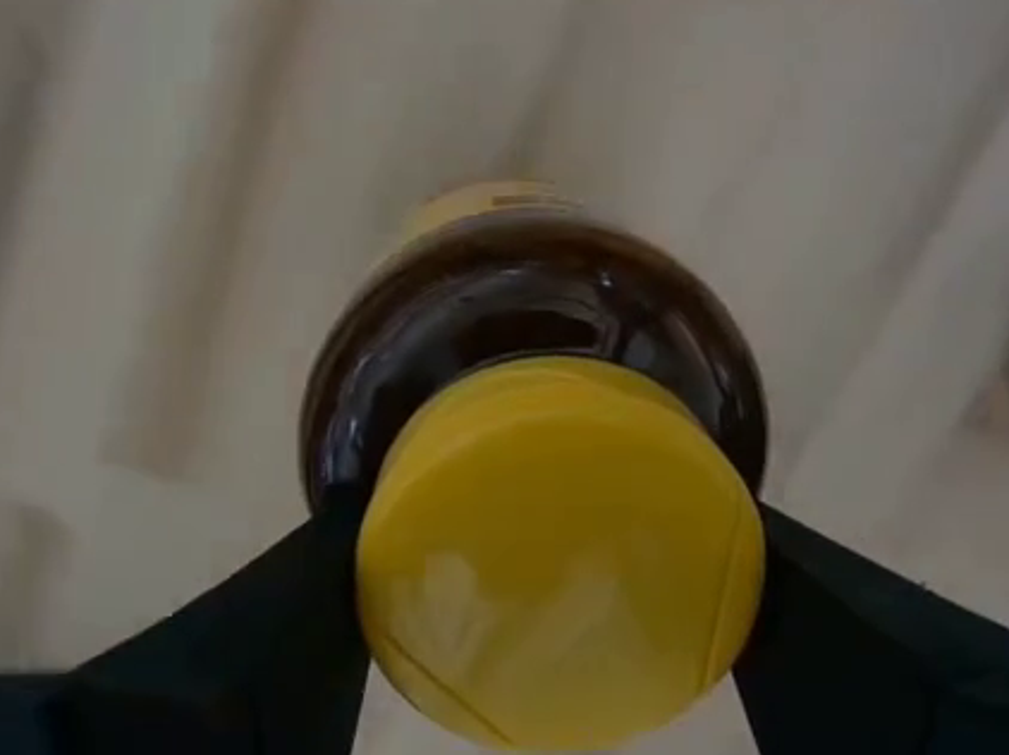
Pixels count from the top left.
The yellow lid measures 4 centimetres across.
